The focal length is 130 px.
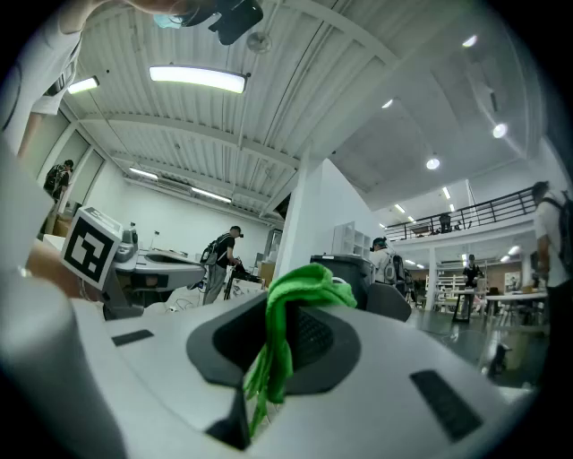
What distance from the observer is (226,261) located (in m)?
2.145

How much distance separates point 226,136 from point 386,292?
8.886 feet

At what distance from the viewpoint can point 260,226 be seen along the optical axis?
4630 mm

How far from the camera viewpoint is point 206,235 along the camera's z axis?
4122 mm

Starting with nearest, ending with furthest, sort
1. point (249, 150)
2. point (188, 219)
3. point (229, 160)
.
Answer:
point (249, 150), point (229, 160), point (188, 219)

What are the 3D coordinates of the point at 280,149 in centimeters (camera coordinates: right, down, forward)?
(2.5, -129.0, 201.2)

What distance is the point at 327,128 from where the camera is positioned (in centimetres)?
134.7

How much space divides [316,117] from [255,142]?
1.021 meters

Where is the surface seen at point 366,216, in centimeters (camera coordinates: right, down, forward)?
(231.1, -32.3, 320.5)

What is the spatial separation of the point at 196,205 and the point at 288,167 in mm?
3611

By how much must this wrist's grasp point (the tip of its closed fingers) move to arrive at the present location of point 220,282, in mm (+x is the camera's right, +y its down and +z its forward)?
(-981, 862, 1991)

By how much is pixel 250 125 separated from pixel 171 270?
85.77 inches

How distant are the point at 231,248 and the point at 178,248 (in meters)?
2.981

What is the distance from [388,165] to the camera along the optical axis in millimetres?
3781

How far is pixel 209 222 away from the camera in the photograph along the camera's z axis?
165.77 inches

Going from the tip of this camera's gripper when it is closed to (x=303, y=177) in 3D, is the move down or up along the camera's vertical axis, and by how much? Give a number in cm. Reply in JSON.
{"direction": "up", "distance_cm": 71.5}

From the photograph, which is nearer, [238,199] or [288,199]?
[288,199]

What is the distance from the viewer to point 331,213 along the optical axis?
9.062 feet

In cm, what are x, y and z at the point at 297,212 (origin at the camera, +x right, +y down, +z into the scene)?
(21.0, -17.9, 151.9)

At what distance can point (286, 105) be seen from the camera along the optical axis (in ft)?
4.218

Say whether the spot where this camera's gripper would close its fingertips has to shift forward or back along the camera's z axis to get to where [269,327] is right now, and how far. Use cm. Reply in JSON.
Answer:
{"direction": "back", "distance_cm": 1.8}

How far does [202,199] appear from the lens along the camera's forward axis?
4192 millimetres

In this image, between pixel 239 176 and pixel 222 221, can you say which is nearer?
pixel 239 176

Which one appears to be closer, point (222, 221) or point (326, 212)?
point (326, 212)

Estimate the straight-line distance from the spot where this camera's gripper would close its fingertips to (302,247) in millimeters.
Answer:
1342

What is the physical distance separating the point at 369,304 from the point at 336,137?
5.797ft

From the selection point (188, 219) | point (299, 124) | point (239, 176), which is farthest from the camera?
point (188, 219)
